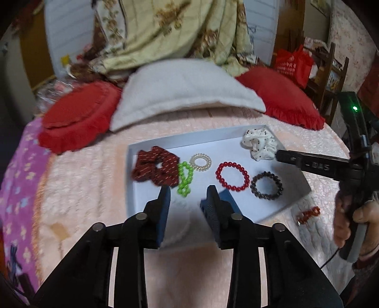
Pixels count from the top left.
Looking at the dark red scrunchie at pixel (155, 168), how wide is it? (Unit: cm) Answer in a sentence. Width-wise, the dark red scrunchie at pixel (155, 168) comes in at 8.0 cm.
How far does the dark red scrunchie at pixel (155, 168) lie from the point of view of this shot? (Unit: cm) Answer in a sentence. The distance between the lens and the dark red scrunchie at pixel (155, 168) is 25.2 cm.
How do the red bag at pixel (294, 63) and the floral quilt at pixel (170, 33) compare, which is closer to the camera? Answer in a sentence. Of the floral quilt at pixel (170, 33) and the red bag at pixel (294, 63), the one nearer the lens is the floral quilt.
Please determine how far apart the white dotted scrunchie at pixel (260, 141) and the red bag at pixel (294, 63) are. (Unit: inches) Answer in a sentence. The red bag at pixel (294, 63) lies at a distance from the white dotted scrunchie at pixel (260, 141) of about 41.7 in.
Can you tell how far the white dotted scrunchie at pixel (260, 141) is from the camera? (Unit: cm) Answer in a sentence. Seen from the camera, the white dotted scrunchie at pixel (260, 141) lies at a depth of 27.2 cm.
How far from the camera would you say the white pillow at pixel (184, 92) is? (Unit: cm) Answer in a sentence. Relative to the camera, the white pillow at pixel (184, 92) sits at a depth of 33.5 cm.
